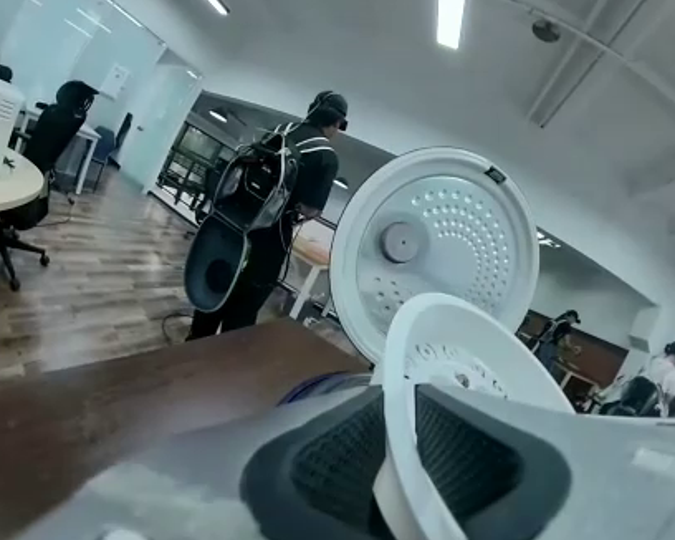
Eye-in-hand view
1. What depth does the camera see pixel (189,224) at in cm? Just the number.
366
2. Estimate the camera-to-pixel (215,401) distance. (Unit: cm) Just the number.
37
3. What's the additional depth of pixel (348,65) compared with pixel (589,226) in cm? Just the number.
92
